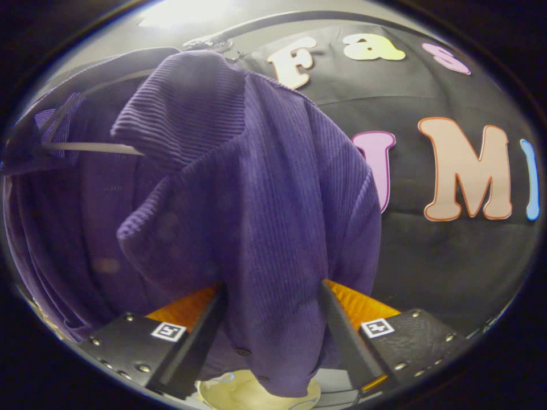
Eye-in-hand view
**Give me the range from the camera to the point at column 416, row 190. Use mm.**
349 millimetres

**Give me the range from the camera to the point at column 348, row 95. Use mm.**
433 millimetres

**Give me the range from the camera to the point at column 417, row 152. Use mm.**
331 millimetres

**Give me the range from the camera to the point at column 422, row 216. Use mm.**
343 millimetres

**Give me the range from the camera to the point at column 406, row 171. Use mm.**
361 millimetres

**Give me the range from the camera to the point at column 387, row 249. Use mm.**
413 millimetres

